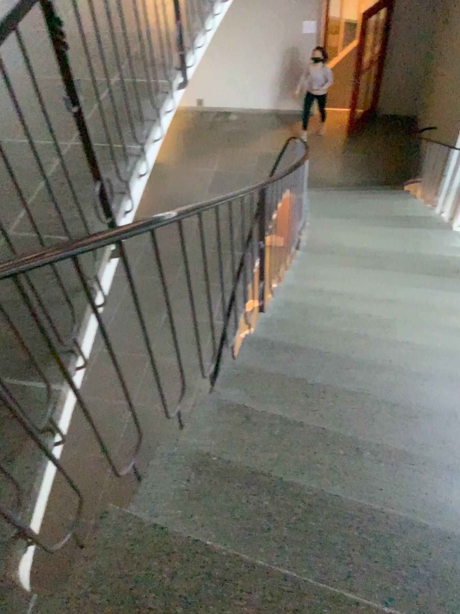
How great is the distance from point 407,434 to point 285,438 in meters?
0.50

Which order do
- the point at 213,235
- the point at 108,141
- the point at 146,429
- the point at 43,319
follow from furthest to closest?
the point at 108,141 > the point at 213,235 > the point at 146,429 > the point at 43,319

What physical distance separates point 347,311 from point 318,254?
1.30 meters

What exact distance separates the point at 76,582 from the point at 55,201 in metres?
1.38

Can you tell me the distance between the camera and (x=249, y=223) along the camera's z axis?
249 centimetres

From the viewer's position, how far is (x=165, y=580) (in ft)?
4.07

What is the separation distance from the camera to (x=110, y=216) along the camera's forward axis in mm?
2096

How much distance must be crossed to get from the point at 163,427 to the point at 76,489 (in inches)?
23.7

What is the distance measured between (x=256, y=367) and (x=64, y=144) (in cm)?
139

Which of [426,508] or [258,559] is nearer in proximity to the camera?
[258,559]

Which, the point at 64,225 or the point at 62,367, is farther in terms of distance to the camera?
the point at 64,225

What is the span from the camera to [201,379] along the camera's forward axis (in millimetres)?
2070

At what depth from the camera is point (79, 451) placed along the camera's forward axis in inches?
46.4

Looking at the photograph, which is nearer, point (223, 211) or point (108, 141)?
point (223, 211)

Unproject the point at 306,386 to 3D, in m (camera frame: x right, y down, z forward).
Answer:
(0.34, 0.37, 2.23)

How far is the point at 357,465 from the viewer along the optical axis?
1.76 m

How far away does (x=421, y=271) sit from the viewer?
4.07m

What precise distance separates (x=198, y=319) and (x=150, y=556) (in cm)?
85

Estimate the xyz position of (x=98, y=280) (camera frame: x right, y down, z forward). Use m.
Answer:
(-0.51, -0.08, 1.98)

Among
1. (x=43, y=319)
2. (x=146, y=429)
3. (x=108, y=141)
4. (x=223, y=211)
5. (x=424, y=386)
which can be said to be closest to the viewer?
(x=43, y=319)

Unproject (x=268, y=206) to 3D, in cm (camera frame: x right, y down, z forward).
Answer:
(24, -57, 312)

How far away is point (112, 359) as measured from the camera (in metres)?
1.41

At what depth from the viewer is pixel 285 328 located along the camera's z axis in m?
2.82
